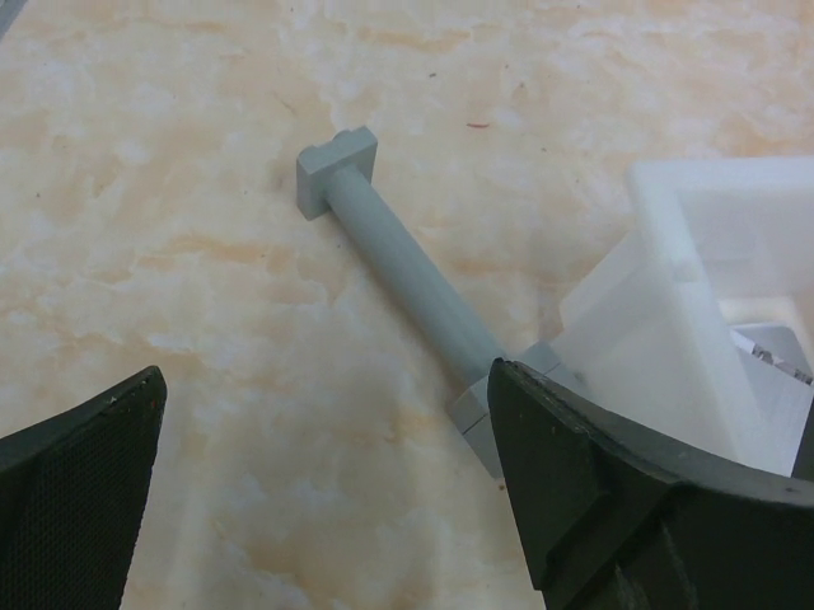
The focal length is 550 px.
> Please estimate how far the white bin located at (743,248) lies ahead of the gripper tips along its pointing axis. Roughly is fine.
5 cm or so.
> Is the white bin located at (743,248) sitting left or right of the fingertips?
Right for the white bin located at (743,248).
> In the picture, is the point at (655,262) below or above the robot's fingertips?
The point at (655,262) appears above the robot's fingertips in the picture.
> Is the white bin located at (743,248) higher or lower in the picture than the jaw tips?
The white bin located at (743,248) is higher in the picture.
